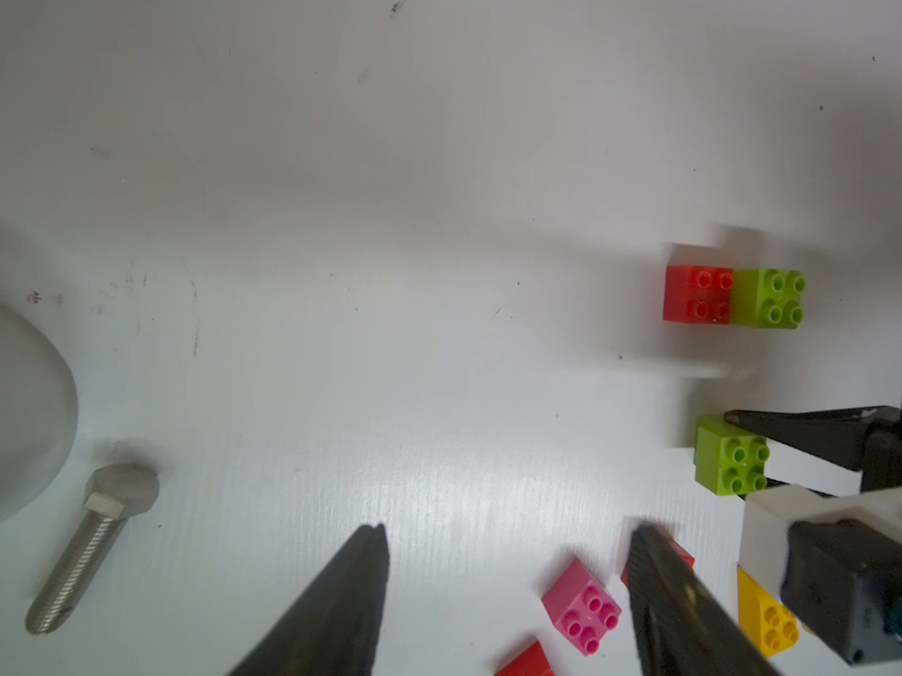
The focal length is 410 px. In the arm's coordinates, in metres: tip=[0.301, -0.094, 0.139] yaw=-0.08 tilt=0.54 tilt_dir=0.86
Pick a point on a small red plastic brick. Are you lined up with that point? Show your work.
Small red plastic brick: at (700, 286)
Going straight down, the gripper lands at: (427, 408)
Gap right in the image: about 0.154 m
Gap up in the image: about 0.059 m
Image right, in the arm's axes = (cos(yaw), sin(yaw)) = (cos(-0.08), sin(-0.08)) = (0.997, -0.080)
Image up, in the arm's axes = (-sin(yaw), cos(yaw)) = (0.080, 0.997)
Move = gap right * image right + gap up * image up = 0.154 * (0.997, -0.080) + 0.059 * (0.080, 0.997) = (0.158, 0.047) m
Target = tip + move = (0.301, -0.094) + (0.158, 0.047) = (0.459, -0.047) m
Distance to move = sqrt(0.158^2 + 0.047^2) = 0.165 m
Lined up (within 0.02 m)? 0.165 >= 0.02, so no
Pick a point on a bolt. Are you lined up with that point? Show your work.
Bolt: at (124, 485)
Going straight down, the gripper lands at: (427, 408)
Gap right in the image: about -0.125 m
Gap up in the image: about -0.017 m
Image right, in the arm's axes = (cos(yaw), sin(yaw)) = (cos(-0.08), sin(-0.08)) = (0.997, -0.080)
Image up, in the arm's axes = (-sin(yaw), cos(yaw)) = (0.080, 0.997)
Move = gap right * image right + gap up * image up = -0.125 * (0.997, -0.080) + (-0.017) * (0.080, 0.997) = (-0.126, -0.007) m
Target = tip + move = (0.301, -0.094) + (-0.126, -0.007) = (0.175, -0.101) m
Distance to move = sqrt((-0.126)^2 + (-0.007)^2) = 0.126 m
Lined up (within 0.02 m)? 0.126 >= 0.02, so no
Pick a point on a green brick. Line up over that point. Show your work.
Green brick: at (732, 452)
Going straight down, the gripper lands at: (427, 408)
Gap right in the image: about 0.171 m
Gap up in the image: about -0.030 m
Image right, in the arm's axes = (cos(yaw), sin(yaw)) = (cos(-0.08), sin(-0.08)) = (0.997, -0.080)
Image up, in the arm's axes = (-sin(yaw), cos(yaw)) = (0.080, 0.997)
Move = gap right * image right + gap up * image up = 0.171 * (0.997, -0.080) + (-0.030) * (0.080, 0.997) = (0.168, -0.044) m
Target = tip + move = (0.301, -0.094) + (0.168, -0.044) = (0.469, -0.138) m
Distance to move = sqrt(0.168^2 + (-0.044)^2) = 0.174 m
Lined up to begin with (within 0.02 m)? 0.174 >= 0.02, so no
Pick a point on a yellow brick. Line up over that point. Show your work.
Yellow brick: at (765, 618)
Going straight down, the gripper lands at: (427, 408)
Gap right in the image: about 0.219 m
Gap up in the image: about -0.147 m
Image right, in the arm's axes = (cos(yaw), sin(yaw)) = (cos(-0.08), sin(-0.08)) = (0.997, -0.080)
Image up, in the arm's axes = (-sin(yaw), cos(yaw)) = (0.080, 0.997)
Move = gap right * image right + gap up * image up = 0.219 * (0.997, -0.080) + (-0.147) * (0.080, 0.997) = (0.207, -0.164) m
Target = tip + move = (0.301, -0.094) + (0.207, -0.164) = (0.508, -0.258) m
Distance to move = sqrt(0.207^2 + (-0.164)^2) = 0.264 m
Lined up to begin with (within 0.02 m)? 0.264 >= 0.02, so no
